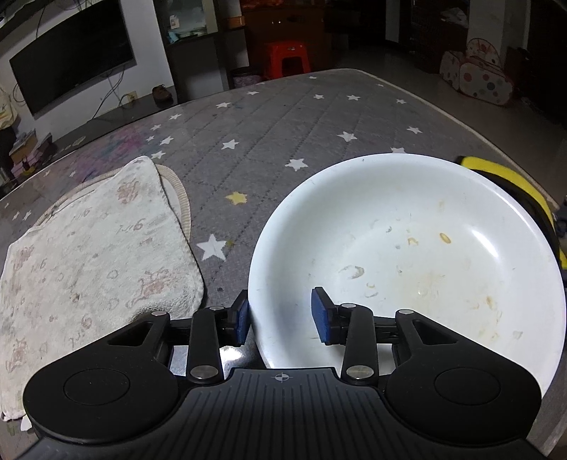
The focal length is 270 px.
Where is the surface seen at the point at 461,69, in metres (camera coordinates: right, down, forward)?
(1.930, -1.758, 1.938)

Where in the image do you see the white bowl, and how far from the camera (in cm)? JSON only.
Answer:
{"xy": [407, 255], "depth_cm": 18.9}

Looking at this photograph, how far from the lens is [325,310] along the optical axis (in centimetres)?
11.1

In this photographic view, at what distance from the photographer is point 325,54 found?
205.1 cm

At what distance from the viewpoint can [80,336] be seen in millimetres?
167

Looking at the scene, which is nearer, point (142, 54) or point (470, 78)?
point (142, 54)

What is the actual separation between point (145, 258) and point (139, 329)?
0.502 feet

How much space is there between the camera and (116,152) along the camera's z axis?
36.5 cm

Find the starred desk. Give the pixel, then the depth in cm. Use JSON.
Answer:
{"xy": [283, 117], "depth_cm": 36.6}

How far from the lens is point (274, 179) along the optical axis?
269 millimetres

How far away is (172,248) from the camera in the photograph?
0.219m

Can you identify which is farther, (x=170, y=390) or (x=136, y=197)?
(x=136, y=197)

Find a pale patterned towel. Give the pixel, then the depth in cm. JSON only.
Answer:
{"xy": [88, 255], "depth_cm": 22.7}

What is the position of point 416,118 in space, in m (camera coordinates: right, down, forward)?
(0.212, -0.180, 0.350)

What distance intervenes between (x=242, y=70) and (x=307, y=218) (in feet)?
6.883

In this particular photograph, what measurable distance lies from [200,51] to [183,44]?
279 millimetres

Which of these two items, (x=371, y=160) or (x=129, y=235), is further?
(x=129, y=235)

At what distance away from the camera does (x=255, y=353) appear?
0.157m

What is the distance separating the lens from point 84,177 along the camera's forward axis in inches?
13.11

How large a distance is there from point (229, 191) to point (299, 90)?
0.974 feet
